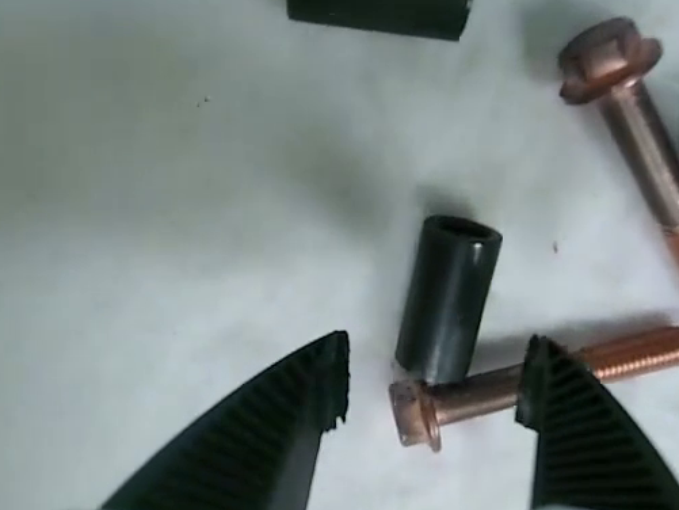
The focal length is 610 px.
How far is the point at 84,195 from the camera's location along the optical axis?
0.451ft

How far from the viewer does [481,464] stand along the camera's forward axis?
15.7 centimetres

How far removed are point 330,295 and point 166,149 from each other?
0.157 feet

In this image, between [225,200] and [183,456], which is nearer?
[183,456]

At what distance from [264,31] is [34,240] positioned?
0.224 ft

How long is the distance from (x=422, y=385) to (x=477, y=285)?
2.8 centimetres

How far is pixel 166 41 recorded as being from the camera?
12.7 centimetres

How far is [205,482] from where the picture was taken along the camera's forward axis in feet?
0.294

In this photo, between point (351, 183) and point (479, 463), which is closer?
point (351, 183)

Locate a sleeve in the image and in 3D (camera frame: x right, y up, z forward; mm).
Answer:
(447, 299), at (23, -9, 126)

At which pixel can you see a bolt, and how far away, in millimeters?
[481, 394], 139 millimeters

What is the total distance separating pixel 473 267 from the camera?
0.124m

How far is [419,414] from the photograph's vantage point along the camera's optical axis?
13.6 cm

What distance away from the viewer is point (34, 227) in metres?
0.140

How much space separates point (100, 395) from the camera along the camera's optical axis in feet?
0.499

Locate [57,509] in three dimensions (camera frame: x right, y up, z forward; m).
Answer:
(-0.071, -0.065, 0.162)

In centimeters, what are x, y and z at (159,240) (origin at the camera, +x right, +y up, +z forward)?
(-4.0, 0.3, 14.0)

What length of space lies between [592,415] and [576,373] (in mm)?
14

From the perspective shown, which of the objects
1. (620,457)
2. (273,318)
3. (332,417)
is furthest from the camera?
(273,318)
